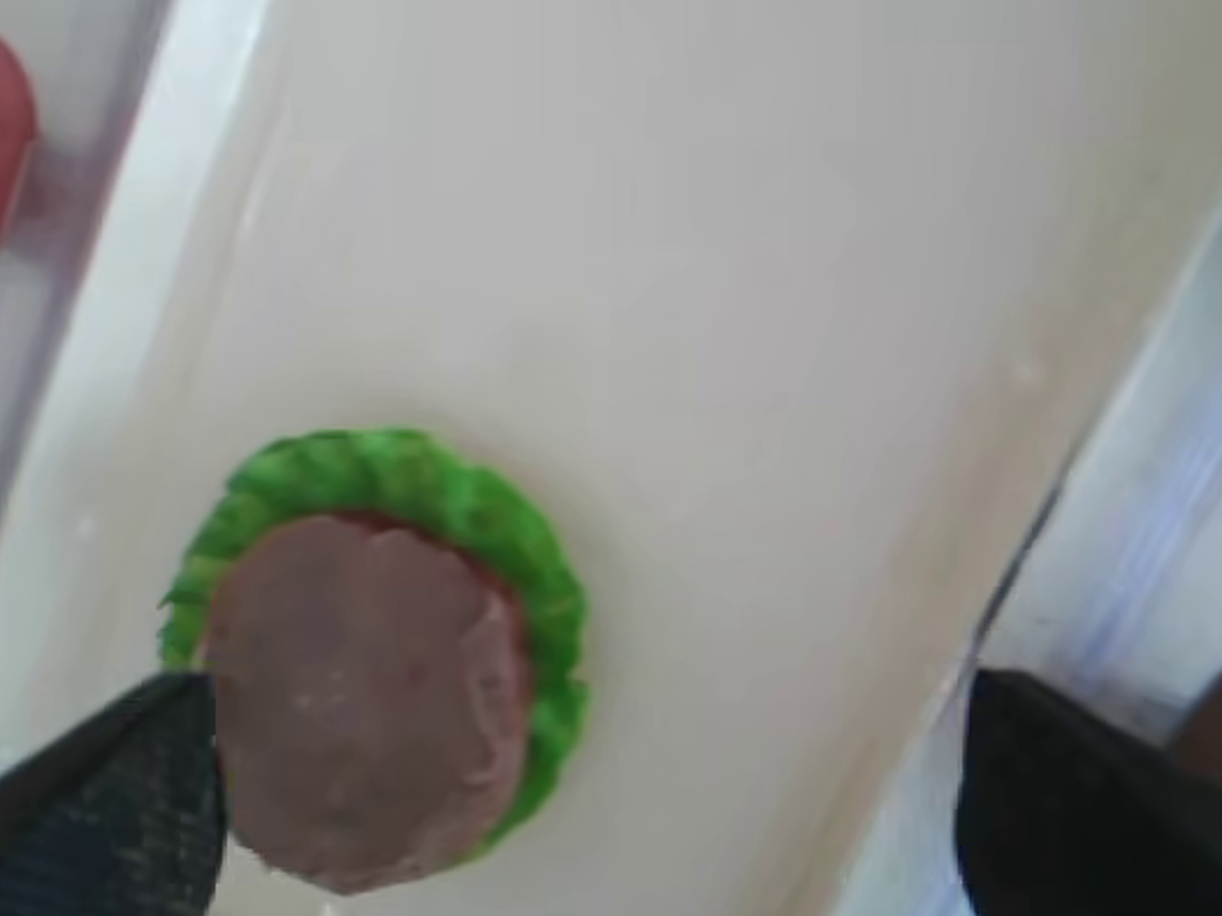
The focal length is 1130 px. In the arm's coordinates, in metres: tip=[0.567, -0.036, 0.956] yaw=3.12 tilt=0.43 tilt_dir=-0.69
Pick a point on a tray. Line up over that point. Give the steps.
Tray: pixel (773, 458)
Going straight down, the gripper lands at: (814, 545)
Offset right in the picture ≈ -0.010 m
Offset up in the picture ≈ 0.022 m
Picture right, in the arm's axes = (cos(yaw), sin(yaw)) = (cos(3.12), sin(3.12)) = (-1.000, 0.022)
Picture up, in the arm's axes = (-sin(yaw), cos(yaw)) = (-0.022, -1.000)
Move = offset right × picture right + offset up × picture up = -0.010 × (-1.000, 0.022) + 0.022 × (-0.022, -1.000) = (0.010, -0.022) m
Goal = tip + move = (0.567, -0.036) + (0.010, -0.022) = (0.577, -0.058) m
Distance to move = √(0.010² + (-0.022)²) = 0.024 m
Lined up to begin with (within 0.02 m)? 0.024 ≥ 0.02, so no
